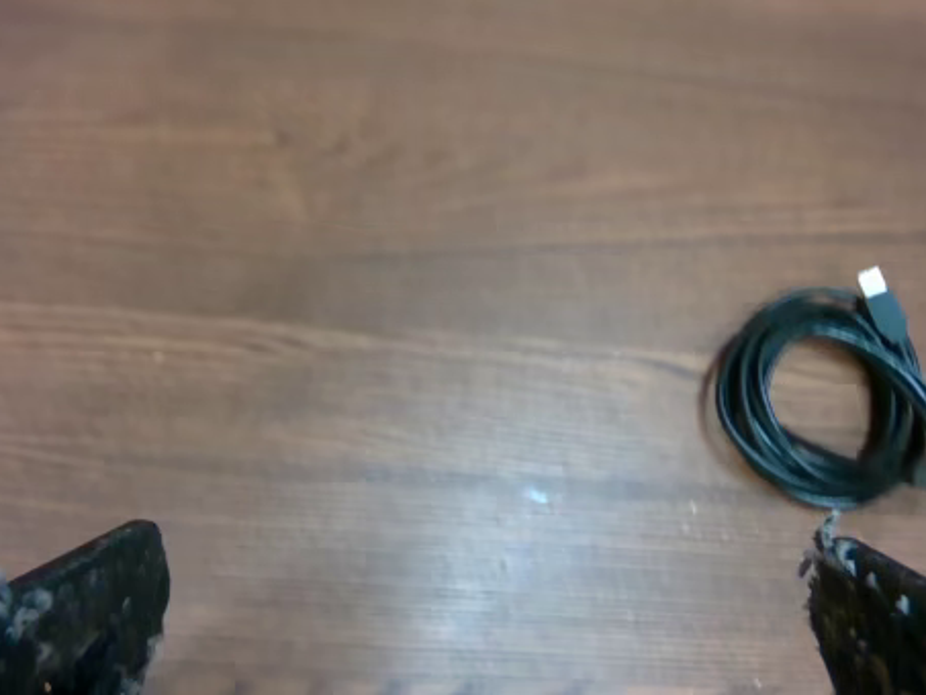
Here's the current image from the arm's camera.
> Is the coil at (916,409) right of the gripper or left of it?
Right
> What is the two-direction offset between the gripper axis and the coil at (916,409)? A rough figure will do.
Right by 22 centimetres, down by 12 centimetres
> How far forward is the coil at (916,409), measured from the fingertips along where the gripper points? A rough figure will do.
22 centimetres
